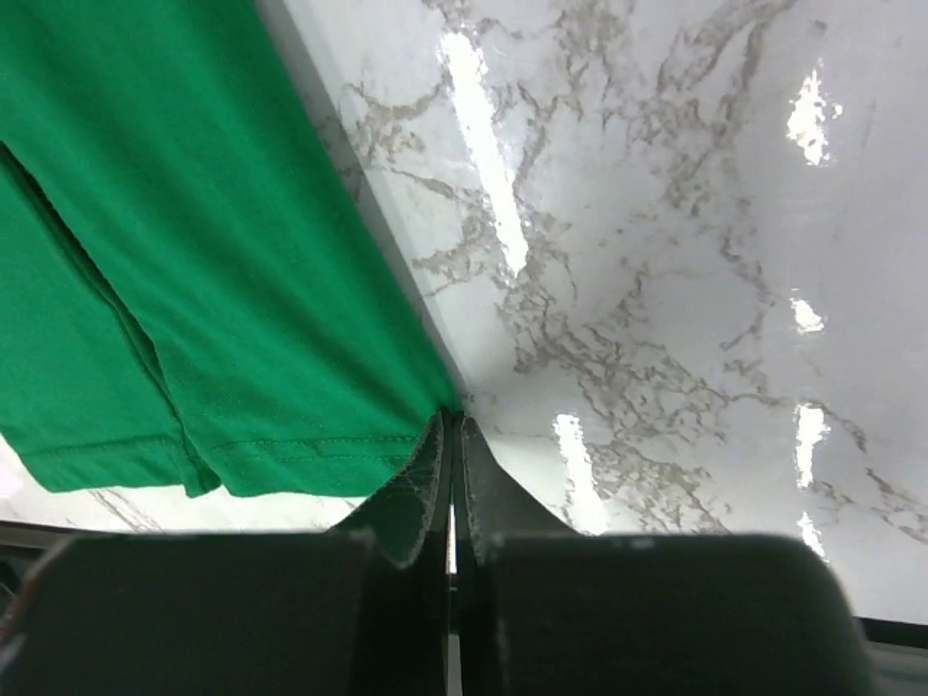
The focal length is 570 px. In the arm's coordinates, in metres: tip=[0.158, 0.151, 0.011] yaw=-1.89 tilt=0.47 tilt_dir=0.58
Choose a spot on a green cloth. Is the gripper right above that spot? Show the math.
Green cloth: at (210, 326)
Where the gripper would land: (456, 424)
Offset right in the image ~ -0.070 m
Offset up in the image ~ 0.018 m
Image right, in the arm's axes = (cos(yaw), sin(yaw)) = (cos(-1.89), sin(-1.89)) = (-0.314, -0.949)
Image up, in the arm's axes = (-sin(yaw), cos(yaw)) = (0.949, -0.314)
Move = offset right * image right + offset up * image up = -0.070 * (-0.314, -0.949) + 0.018 * (0.949, -0.314) = (0.039, 0.061) m
Goal = tip + move = (0.158, 0.151) + (0.039, 0.061) = (0.197, 0.212) m
Length of the move = sqrt(0.039**2 + 0.061**2) = 0.072 m
Lined up (within 0.02 m)? 0.072 >= 0.02, so no
